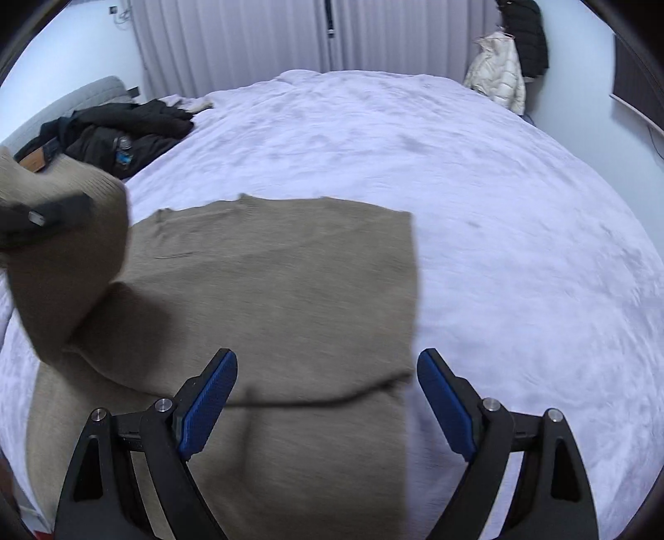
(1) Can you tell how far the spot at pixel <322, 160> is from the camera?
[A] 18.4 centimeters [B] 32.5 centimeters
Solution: [B]
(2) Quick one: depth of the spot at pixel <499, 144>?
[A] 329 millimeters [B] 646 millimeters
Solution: [A]
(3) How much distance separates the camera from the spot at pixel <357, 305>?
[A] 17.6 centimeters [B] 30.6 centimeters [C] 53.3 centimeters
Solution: [A]
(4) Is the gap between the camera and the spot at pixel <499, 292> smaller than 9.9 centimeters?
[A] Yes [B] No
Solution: [B]
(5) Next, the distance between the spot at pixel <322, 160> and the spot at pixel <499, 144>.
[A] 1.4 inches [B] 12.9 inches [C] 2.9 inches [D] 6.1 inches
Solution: [B]
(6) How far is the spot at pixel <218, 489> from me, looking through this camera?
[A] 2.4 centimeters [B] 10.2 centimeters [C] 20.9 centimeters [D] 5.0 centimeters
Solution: [B]
